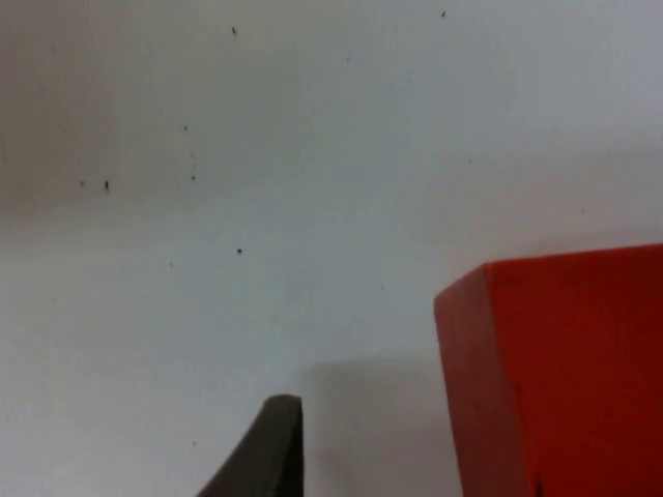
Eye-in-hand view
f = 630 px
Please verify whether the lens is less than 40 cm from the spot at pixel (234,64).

Yes

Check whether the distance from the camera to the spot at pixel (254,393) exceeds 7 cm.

Yes

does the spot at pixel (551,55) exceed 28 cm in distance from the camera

No

